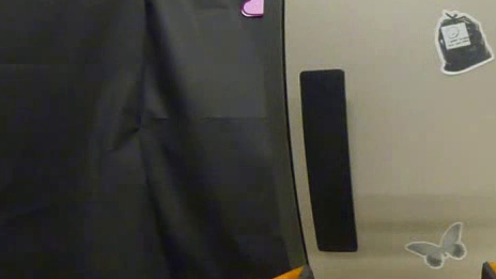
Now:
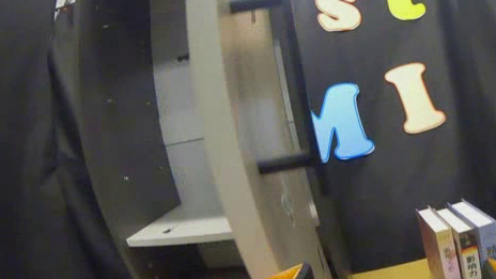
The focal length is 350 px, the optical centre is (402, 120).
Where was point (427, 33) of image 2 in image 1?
out of view
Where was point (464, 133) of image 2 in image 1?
out of view
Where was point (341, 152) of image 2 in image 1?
hidden
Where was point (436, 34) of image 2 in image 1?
out of view
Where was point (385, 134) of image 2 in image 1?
out of view
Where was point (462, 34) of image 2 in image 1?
out of view
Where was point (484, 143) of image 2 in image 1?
out of view
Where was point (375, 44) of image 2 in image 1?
out of view
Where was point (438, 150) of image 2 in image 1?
out of view
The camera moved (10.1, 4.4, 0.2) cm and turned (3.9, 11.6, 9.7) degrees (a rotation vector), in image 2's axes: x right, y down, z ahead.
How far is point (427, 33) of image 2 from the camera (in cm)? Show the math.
Match in image 1: out of view, so can't triangulate
Depth by eye ≈ 146.0 cm
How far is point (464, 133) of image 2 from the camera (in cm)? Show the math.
Match in image 1: out of view, so can't triangulate
Depth by eye ≈ 135.8 cm
